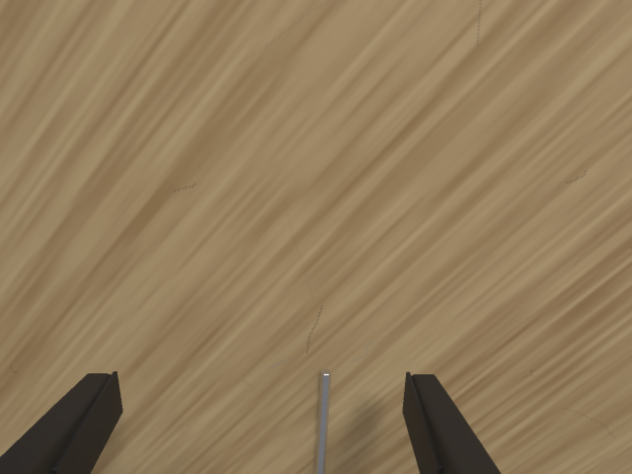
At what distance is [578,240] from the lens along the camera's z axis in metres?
0.132

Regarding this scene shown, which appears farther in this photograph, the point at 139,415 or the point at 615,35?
the point at 139,415

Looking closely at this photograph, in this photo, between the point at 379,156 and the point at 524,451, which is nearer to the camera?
the point at 379,156

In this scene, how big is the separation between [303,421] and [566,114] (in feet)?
0.395

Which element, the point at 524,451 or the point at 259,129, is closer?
the point at 259,129

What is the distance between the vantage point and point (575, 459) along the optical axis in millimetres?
161

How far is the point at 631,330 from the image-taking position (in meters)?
0.142

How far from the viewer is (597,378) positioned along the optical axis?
149mm

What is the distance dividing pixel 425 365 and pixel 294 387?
42mm

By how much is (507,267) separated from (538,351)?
1.25 inches

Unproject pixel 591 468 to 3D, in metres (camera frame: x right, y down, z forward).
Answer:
(0.095, 0.080, 0.162)

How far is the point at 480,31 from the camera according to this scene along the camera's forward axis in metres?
0.112

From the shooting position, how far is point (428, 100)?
118mm

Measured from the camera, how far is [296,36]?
0.113 metres

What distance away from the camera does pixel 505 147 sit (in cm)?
12.2

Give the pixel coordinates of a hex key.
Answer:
[323,421]

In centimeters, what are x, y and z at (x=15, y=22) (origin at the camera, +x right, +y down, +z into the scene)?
(-7.2, -5.2, 11.2)

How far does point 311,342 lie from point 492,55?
0.094 meters
